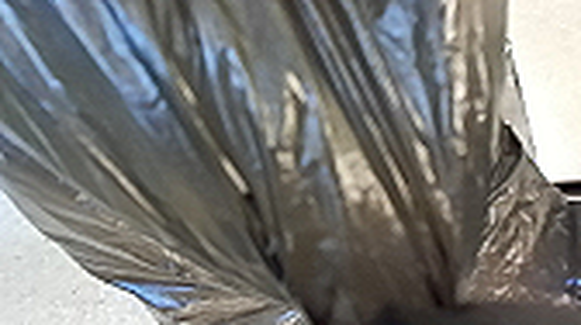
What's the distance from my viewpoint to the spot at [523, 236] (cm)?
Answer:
13.0 cm.
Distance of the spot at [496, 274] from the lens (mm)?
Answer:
127 mm.
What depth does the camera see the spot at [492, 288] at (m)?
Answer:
0.125 m.
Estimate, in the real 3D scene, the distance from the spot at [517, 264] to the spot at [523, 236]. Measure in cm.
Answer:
1.2 cm.
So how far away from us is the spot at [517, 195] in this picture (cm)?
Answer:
13.0 cm.
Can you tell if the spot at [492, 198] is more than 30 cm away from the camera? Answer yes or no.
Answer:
No.
